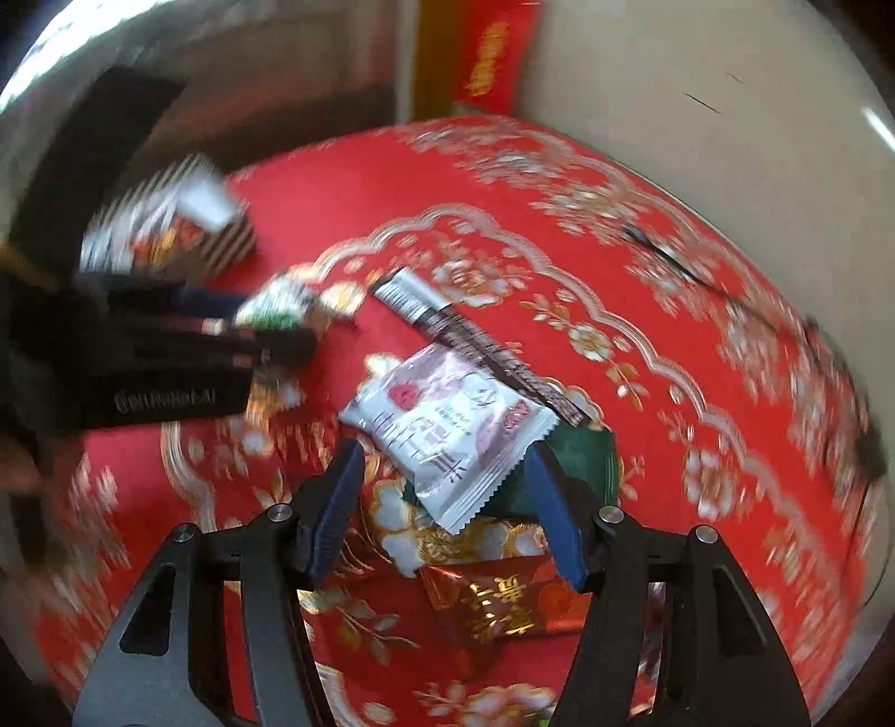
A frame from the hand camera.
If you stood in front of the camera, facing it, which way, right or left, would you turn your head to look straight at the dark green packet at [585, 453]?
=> left
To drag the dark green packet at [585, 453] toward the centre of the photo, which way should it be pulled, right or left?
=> left
